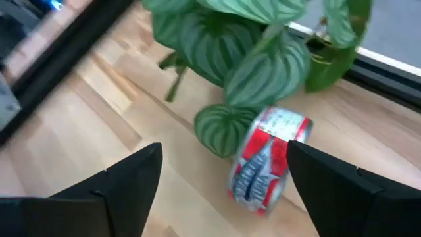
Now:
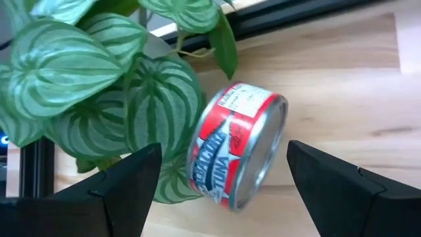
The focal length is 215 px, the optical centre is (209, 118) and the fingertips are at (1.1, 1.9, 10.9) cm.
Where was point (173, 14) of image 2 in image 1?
[330, 16]
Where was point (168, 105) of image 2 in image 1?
[274, 71]
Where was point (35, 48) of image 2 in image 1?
out of view
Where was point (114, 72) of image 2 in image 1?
[268, 17]
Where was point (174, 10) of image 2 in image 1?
[333, 15]
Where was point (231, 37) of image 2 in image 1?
[344, 67]
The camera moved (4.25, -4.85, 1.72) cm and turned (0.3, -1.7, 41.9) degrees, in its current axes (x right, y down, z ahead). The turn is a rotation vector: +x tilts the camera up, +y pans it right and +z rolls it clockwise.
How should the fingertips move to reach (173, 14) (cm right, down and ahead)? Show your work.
Match in image 1: (330, 16)
Lens distortion: small
Corrected for the turn = (330, 16) rotated by (-0.3, 1.7, -41.9) degrees = (237, -41)
Parallax in x = 237 - 173 = 64 px
Pixels from centre = 237 - 209 = 28 px
Depth = (focal length * move right - pixels from centre * move ahead) / parallax = (215 * 4.25 - 28 * 1.72) / 64 = (913.75 - 48.16) / 64 = 865.59 / 64 = 13.5 cm
Right of the camera = (x - centre x) * depth / focal length = (173 - 209) * 13.5 / 215 = -2.3 cm
Down from the camera = (y - centre y) * depth / focal length = (14 - 118) * 13.5 / 215 = -6.5 cm
Offset = (right, down, depth) - fingertips = (-2.3, -6.5, 13.5) - (1.1, 1.9, 10.9) = (-3.4, -8.4, 2.6) cm
Would the fingertips close on that exact spot? no
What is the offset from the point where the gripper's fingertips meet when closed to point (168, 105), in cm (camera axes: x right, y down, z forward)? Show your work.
Match in image 1: (274, 71)
Lens distortion: small
Corrected for the turn = (274, 71) rotated by (-0.3, 1.7, -41.9) degrees = (232, 38)
Parallax in y = 38 - 105 = -67 px
Pixels from centre = 38 - 118 = -80 px
Depth = (focal length * move down - pixels from centre * move ahead) / parallax = (215 * (-4.85) - (-80) * 1.72) / (-67) = (-1042.75 - (-137.6)) / (-67) = -905.15 / (-67) = 13.5 cm
Right of the camera = (x - centre x) * depth / focal length = (168 - 209) * 13.5 / 215 = -2.6 cm
Down from the camera = (y - centre y) * depth / focal length = (105 - 118) * 13.5 / 215 = -0.8 cm
Offset = (right, down, depth) - fingertips = (-2.6, -0.8, 13.5) - (1.1, 1.9, 10.9) = (-3.7, -2.7, 2.6) cm
Would the fingertips close on that exact spot? no
